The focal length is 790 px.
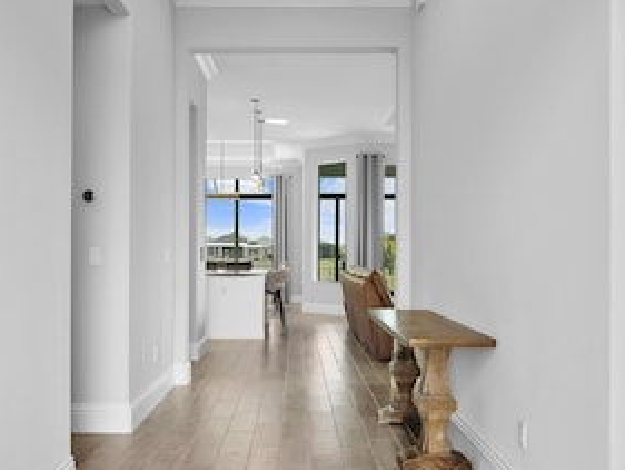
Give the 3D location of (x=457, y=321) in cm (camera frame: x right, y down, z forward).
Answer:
(84, 51, 464)

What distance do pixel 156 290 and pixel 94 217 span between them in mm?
1200

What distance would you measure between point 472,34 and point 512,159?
3.49 feet

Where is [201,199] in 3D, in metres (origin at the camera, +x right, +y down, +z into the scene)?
(-1.08, -0.34, 7.59)

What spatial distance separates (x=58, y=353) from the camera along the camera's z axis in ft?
10.8

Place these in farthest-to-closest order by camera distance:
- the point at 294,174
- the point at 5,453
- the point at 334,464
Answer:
the point at 294,174 → the point at 334,464 → the point at 5,453

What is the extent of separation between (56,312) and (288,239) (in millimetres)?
13706

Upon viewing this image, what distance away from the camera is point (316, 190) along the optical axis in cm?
1491

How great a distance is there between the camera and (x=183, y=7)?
6408mm

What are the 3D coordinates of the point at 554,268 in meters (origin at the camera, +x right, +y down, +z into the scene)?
(0.90, 0.13, 2.98)

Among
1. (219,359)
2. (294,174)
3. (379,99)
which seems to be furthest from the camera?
(294,174)

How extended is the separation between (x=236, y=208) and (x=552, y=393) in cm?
1560

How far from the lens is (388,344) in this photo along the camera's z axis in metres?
7.77

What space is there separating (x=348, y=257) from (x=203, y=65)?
22.0 feet

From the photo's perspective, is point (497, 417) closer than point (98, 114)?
Yes

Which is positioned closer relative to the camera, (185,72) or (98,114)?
(98,114)

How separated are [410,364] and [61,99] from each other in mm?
2921

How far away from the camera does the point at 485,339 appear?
3781 mm

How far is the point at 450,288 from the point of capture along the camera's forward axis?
4899 mm

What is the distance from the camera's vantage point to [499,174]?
377cm

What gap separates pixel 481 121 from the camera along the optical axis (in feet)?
13.6

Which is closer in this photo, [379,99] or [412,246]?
[412,246]

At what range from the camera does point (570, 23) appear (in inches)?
112
